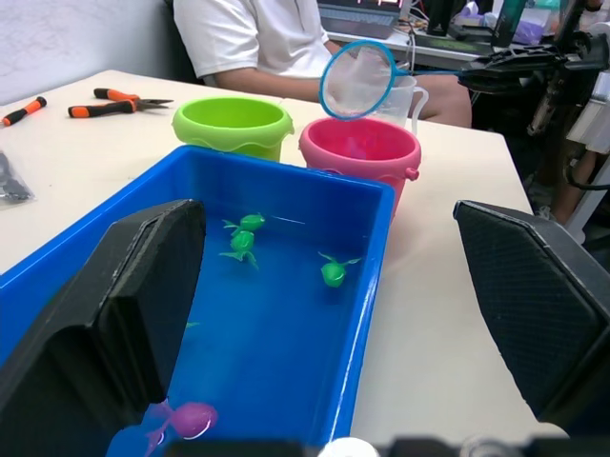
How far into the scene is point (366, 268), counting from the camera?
21.9 centimeters or so.
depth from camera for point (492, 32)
Approximately 128.8 centimeters.
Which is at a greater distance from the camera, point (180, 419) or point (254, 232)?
Point (254, 232) is more distant.
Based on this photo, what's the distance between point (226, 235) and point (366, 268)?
The distance is about 15.1 centimeters.
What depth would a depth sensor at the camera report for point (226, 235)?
The camera is 32.7 centimeters from point (226, 235).
